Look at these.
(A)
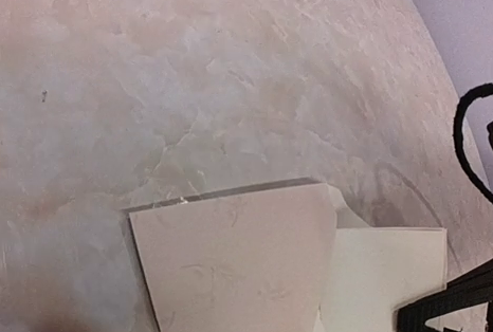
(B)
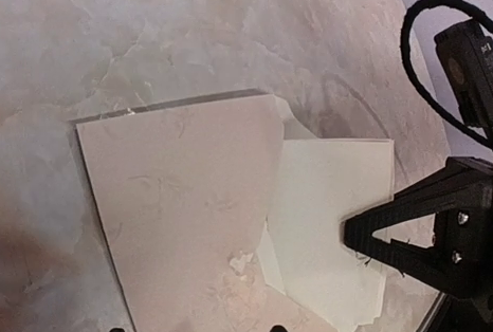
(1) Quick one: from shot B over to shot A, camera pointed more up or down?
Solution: Up.
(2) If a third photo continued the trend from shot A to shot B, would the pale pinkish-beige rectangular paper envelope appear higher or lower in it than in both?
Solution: Higher.
